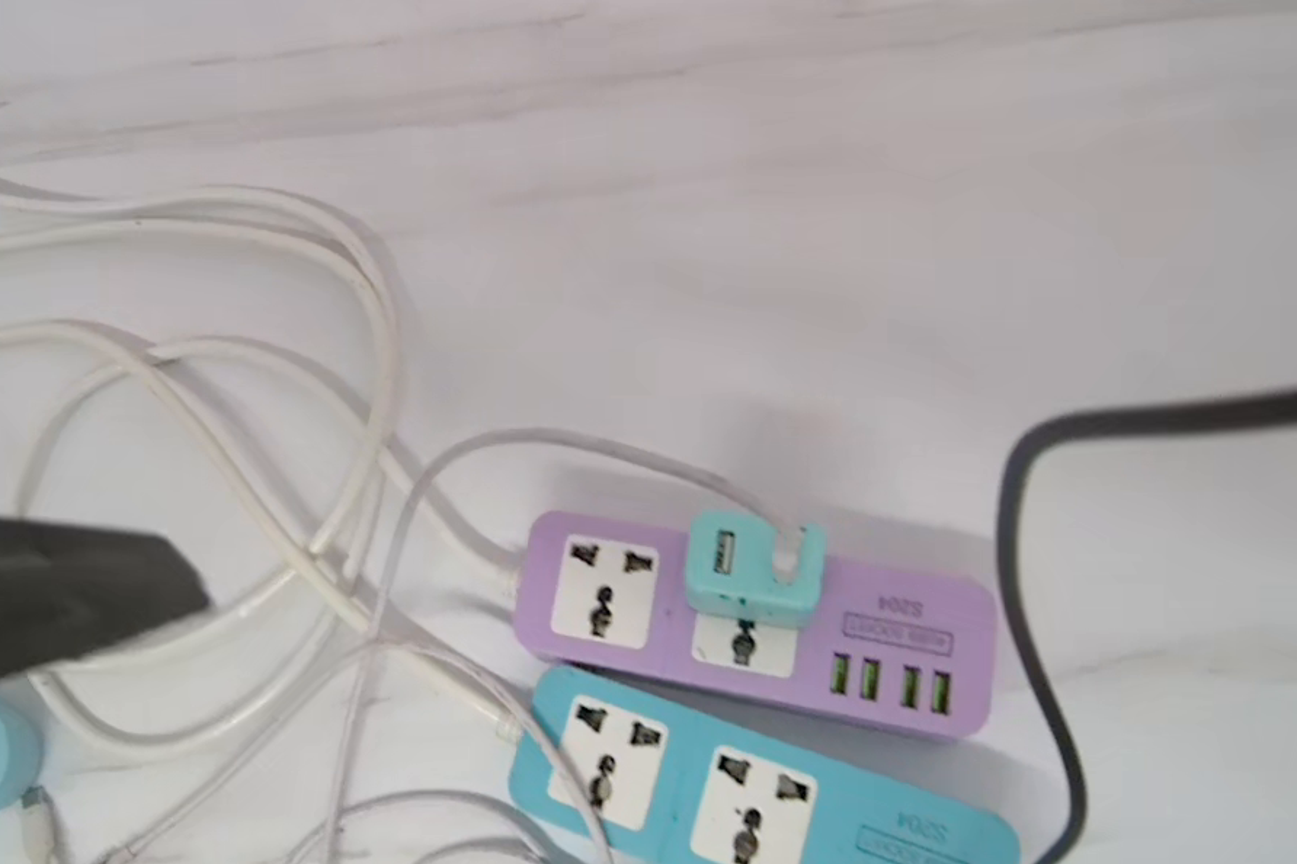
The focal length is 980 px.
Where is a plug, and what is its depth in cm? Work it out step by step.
Position in the image: (752, 578)
Endpoints: (688, 557), (823, 579)
Apparent size = √((823 - 688)² + (579 - 557)²) = 137 px
Actual size ≈ 4.0 cm
Depth = focal length × actual size / apparent size = 980 × 4.0 / 137 = 28.6 cm
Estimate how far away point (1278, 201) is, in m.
0.363
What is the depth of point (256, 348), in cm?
42.3
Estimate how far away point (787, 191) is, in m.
0.401
